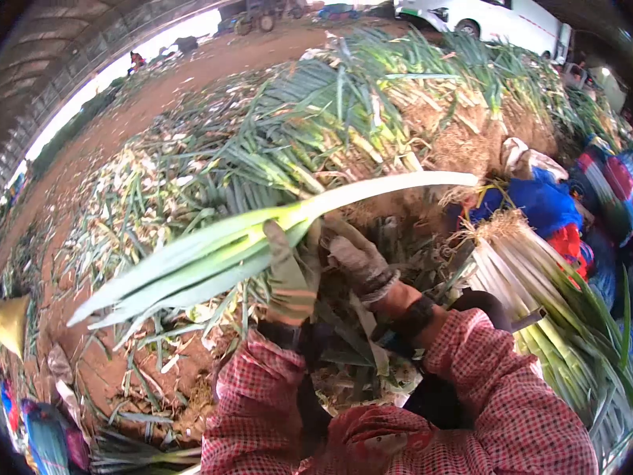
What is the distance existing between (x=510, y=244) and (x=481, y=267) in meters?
0.125

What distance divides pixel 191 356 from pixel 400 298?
80.9 cm

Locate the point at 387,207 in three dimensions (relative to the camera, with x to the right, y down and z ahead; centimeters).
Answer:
(27.5, -11.7, 91.9)

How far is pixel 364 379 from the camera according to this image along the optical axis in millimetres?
621

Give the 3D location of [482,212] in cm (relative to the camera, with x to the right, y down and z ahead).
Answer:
(72.1, -11.7, 87.7)

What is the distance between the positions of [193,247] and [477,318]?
0.417m

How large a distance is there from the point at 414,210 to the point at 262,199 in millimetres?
620

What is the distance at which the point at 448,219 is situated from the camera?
2.985 feet

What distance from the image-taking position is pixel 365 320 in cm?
71.5

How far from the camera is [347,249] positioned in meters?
0.323

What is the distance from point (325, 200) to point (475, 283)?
534 millimetres

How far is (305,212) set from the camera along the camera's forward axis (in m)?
0.340

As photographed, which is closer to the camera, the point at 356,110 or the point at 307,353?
the point at 307,353

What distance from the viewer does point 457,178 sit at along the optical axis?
0.401 m

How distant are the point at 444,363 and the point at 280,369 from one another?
22.4 cm

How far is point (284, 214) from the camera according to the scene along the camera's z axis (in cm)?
33.7

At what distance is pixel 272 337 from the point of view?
30.2cm

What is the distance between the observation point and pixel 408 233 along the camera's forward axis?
96.6cm

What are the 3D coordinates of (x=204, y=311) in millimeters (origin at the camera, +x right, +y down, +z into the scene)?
(-422, 271, 811)
